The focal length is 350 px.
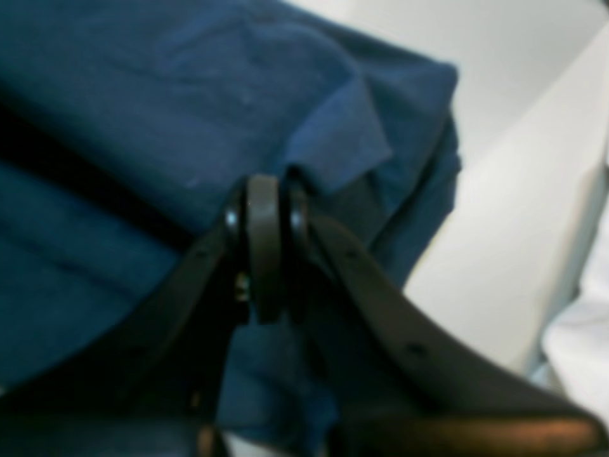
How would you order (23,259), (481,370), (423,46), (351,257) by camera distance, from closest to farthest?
(481,370), (351,257), (23,259), (423,46)

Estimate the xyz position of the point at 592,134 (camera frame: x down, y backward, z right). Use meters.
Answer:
(-0.060, -0.236, 0.184)

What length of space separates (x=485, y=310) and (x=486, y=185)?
70 mm

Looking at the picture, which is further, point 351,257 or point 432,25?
point 432,25

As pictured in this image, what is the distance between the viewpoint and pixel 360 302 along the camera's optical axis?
2.68 inches

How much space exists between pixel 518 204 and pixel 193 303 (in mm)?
208

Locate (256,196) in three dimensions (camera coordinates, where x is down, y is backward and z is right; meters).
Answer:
(-0.009, -0.096, -0.014)

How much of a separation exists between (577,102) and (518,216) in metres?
0.089

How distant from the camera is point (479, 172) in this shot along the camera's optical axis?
0.201 metres

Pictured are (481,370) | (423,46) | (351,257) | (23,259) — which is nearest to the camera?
(481,370)

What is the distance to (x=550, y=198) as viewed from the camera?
0.725 ft

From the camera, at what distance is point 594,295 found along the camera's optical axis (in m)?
0.235

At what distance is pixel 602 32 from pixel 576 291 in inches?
6.76

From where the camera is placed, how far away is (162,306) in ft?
0.211

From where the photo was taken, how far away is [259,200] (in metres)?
0.096

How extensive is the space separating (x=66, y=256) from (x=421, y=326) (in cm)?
12.6

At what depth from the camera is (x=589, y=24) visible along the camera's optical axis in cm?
23.7

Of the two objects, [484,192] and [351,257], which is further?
[484,192]

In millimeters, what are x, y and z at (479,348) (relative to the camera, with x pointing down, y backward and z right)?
(66, -200, 97)

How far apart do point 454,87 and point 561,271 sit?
0.131 m

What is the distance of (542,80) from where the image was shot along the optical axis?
0.220 meters

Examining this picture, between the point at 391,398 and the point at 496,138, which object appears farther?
the point at 496,138

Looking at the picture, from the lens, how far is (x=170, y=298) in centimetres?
6.7
